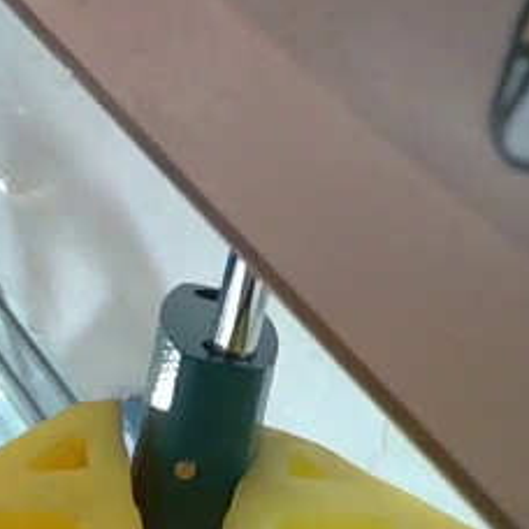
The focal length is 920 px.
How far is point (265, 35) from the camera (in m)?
0.056
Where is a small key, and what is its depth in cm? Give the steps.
Pixel: (203, 386)
Edge pixels: (140, 428), (256, 450)
Apparent size = √((256 − 140)² + (450 − 428)²) = 118 px
Physical size ≈ 1.0 cm
Depth = focal length × physical size / apparent size = 920 × 1.0 / 118 = 7.8 cm
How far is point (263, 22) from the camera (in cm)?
5.5
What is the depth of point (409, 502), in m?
0.073
